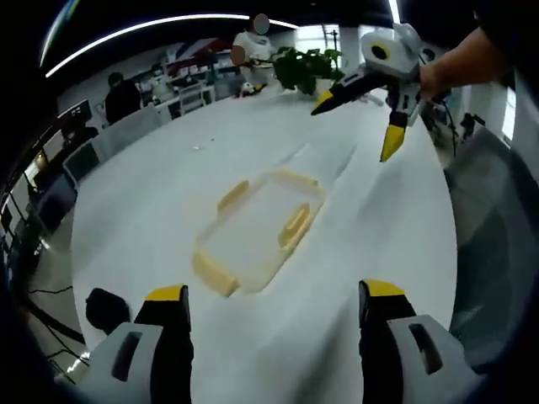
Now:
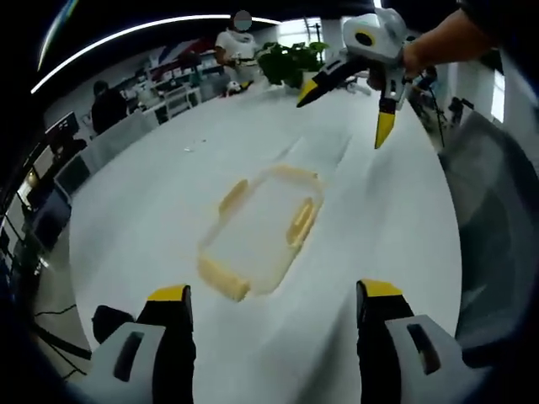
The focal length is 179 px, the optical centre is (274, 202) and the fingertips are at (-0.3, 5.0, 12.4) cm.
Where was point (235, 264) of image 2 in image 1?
[228, 262]
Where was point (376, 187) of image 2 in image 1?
[379, 197]
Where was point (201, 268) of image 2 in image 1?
[195, 263]
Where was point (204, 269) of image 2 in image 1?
[198, 265]
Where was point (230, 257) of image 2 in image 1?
[224, 255]
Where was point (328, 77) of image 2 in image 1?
[344, 88]
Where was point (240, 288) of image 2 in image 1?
[229, 285]
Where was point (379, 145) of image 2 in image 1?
[385, 158]
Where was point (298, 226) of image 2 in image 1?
[291, 230]
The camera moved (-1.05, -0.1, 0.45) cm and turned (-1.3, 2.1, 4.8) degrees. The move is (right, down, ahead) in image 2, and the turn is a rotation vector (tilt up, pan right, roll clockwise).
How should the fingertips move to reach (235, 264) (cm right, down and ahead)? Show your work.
Match in image 1: (228, 262)
Lens distortion: small
Without the rotation = (228, 262) rotated by (1.3, -2.1, -4.8) degrees = (226, 262)
Parallax in x = 226 - 235 = -9 px, too small to triangulate
Depth ~ 18.6 cm
Right of the camera ~ -4.2 cm
Down from the camera ~ 6.9 cm
Offset = (right, down, depth) - fingertips = (-4.2, 6.9, 18.6) - (-0.3, 5.0, 12.4) = (-3.9, 1.9, 6.2) cm
Would the fingertips close on that exact spot? no
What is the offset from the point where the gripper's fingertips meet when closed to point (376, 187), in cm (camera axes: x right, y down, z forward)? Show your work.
Match in image 1: (379, 197)
Lens distortion: too large to triangulate
Depth ~ 24.4 cm
Right of the camera ~ 15.9 cm
Down from the camera ~ -2.3 cm
Offset = (right, down, depth) - fingertips = (15.9, -2.3, 24.4) - (-0.3, 5.0, 12.4) = (16.2, -7.3, 12.0) cm
Would the fingertips close on that exact spot? no
